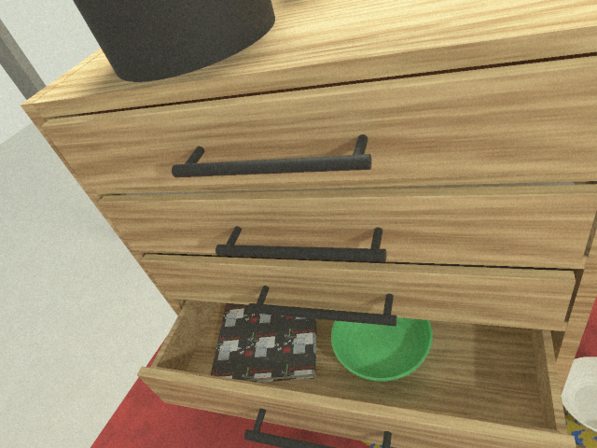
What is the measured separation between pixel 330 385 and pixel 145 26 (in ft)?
1.45

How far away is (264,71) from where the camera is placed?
1.024ft

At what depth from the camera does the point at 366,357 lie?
0.54m

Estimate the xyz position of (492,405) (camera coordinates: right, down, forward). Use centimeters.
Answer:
(21.7, 20.2, 46.6)

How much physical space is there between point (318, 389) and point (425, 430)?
6.18 inches

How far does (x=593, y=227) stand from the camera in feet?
1.11

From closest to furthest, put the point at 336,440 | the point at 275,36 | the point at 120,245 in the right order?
the point at 275,36
the point at 336,440
the point at 120,245

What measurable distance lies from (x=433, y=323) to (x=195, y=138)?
1.284 ft

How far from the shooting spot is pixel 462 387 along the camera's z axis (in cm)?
48.8

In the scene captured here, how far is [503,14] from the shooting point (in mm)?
280

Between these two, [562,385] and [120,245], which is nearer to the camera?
[562,385]

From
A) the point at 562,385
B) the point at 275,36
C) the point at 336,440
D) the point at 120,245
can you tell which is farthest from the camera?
the point at 120,245

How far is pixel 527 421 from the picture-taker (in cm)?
44.6

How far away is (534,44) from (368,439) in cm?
41.2

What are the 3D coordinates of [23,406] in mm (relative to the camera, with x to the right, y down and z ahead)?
(-1146, 761, 1745)

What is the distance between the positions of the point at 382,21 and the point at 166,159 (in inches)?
8.70

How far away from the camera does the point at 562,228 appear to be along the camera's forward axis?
0.33m

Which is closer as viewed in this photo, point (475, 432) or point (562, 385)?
point (475, 432)

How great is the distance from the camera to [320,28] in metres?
0.35

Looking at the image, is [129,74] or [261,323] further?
[261,323]

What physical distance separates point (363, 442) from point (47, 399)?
168.0cm

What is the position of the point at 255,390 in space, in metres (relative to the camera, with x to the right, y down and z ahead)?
(-0.048, 0.185, 0.466)

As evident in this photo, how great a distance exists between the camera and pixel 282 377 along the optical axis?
1.804 feet
